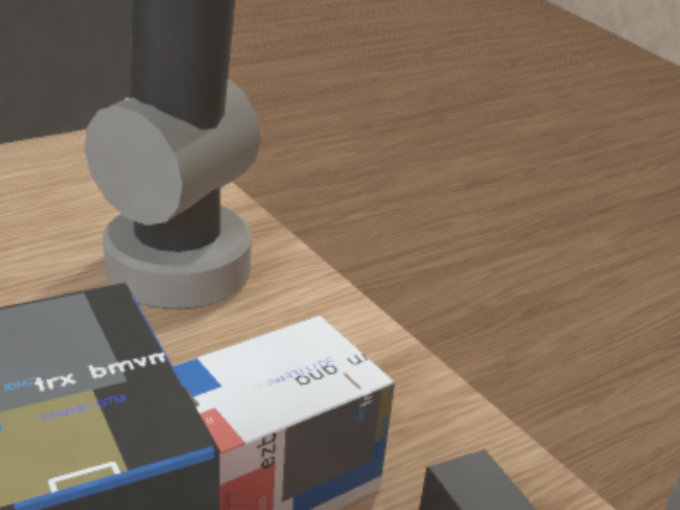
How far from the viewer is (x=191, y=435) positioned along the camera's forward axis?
209 millimetres

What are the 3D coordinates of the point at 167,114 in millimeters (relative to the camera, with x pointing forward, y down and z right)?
(551, -85, -105)

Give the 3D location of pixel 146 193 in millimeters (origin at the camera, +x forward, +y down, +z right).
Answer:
(567, -38, -122)

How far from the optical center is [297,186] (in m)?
2.635

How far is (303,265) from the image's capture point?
667mm

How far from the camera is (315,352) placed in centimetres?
45.3

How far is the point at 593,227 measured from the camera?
2.552 meters

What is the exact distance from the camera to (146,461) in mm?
201

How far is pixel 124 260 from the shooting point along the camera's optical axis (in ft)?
1.950

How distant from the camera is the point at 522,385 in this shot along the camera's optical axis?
1.913m

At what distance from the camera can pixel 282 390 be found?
0.426 m

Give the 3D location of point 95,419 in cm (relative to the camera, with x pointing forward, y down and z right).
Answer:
(21.1, 3.9, -5.8)
